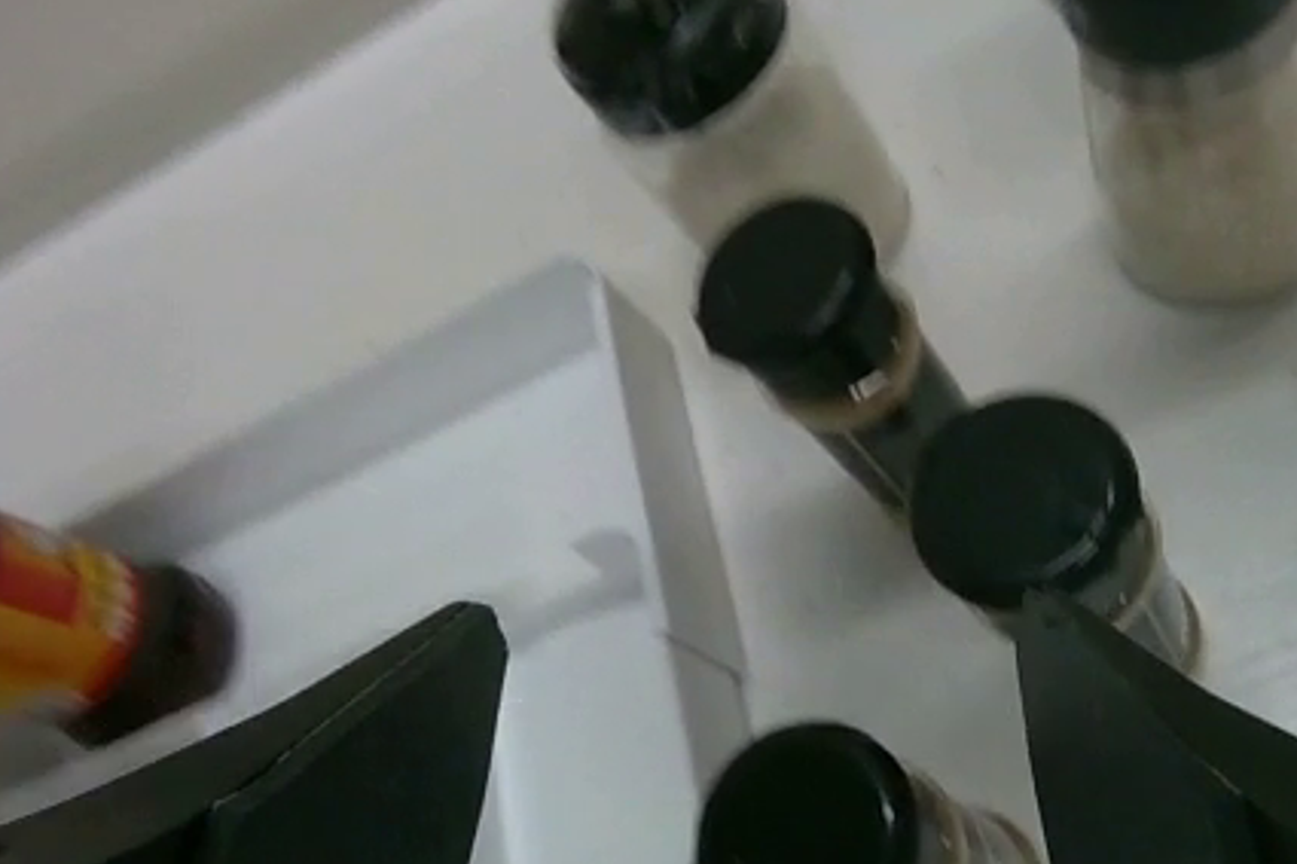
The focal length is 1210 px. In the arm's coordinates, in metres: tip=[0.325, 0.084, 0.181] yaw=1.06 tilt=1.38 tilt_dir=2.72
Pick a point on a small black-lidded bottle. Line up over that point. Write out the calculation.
Small black-lidded bottle: pixel (801, 306)
Spot straight below the gripper: (1075, 843)
Error right in the picture ≈ -0.020 m
Error up in the picture ≈ 0.091 m
Picture right, in the arm's axes = (cos(yaw), sin(yaw)) = (cos(1.06), sin(1.06)) = (0.489, 0.872)
Picture up, in the arm's axes = (-sin(yaw), cos(yaw)) = (-0.872, 0.489)
Move = error right × picture right + error up × picture up = -0.020 × (0.489, 0.872) + 0.091 × (-0.872, 0.489) = (-0.089, 0.027) m
Goal = tip + move = (0.325, 0.084) + (-0.089, 0.027) = (0.236, 0.111) m
Distance to move = √((-0.089)² + 0.027²) = 0.093 m
Lined up to begin with (within 0.02 m)? 0.093 ≥ 0.02, so no
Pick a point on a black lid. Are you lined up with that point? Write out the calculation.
Black lid: pixel (807, 838)
Spot straight below the gripper: (1075, 843)
Error right in the picture ≈ -0.021 m
Error up in the picture ≈ -0.014 m
Picture right, in the arm's axes = (cos(yaw), sin(yaw)) = (cos(1.06), sin(1.06)) = (0.489, 0.872)
Picture up, in the arm's axes = (-sin(yaw), cos(yaw)) = (-0.872, 0.489)
Move = error right × picture right + error up × picture up = -0.021 × (0.489, 0.872) + (-0.014) × (-0.872, 0.489) = (0.002, -0.025) m
Goal = tip + move = (0.325, 0.084) + (0.002, -0.025) = (0.327, 0.059) m
Distance to move = √(0.002² + (-0.025)²) = 0.025 m
Lined up (within 0.02 m)? 0.025 ≥ 0.02, so no
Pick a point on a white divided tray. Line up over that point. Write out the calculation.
White divided tray: pixel (502, 465)
Spot straight below the gripper: (1075, 843)
Error right in the picture ≈ -0.175 m
Error up in the picture ≈ 0.136 m
Picture right, in the arm's axes = (cos(yaw), sin(yaw)) = (cos(1.06), sin(1.06)) = (0.489, 0.872)
Picture up, in the arm's axes = (-sin(yaw), cos(yaw)) = (-0.872, 0.489)
Move = error right × picture right + error up × picture up = -0.175 × (0.489, 0.872) + 0.136 × (-0.872, 0.489) = (-0.204, -0.086) m
Goal = tip + move = (0.325, 0.084) + (-0.204, -0.086) = (0.121, -0.002) m
Distance to move = √((-0.204)² + (-0.086)²) = 0.221 m
Lined up to begin with (within 0.02 m)? 0.221 ≥ 0.02, so no
